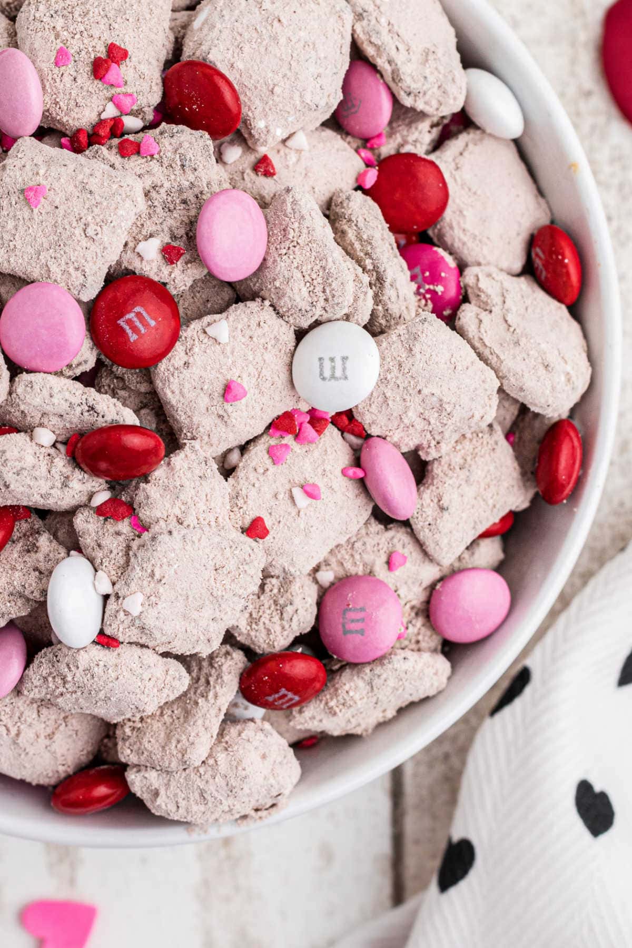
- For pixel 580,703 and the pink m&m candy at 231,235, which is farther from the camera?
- Farther: pixel 580,703
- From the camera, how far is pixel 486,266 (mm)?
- Maybe 212 mm.
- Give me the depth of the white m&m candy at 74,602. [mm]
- Depth: 188 mm.
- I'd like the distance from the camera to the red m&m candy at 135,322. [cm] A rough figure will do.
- About 19 cm from the camera.
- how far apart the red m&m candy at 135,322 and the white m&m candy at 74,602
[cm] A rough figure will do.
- That's roughly 4 cm.
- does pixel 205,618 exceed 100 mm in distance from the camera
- Yes.
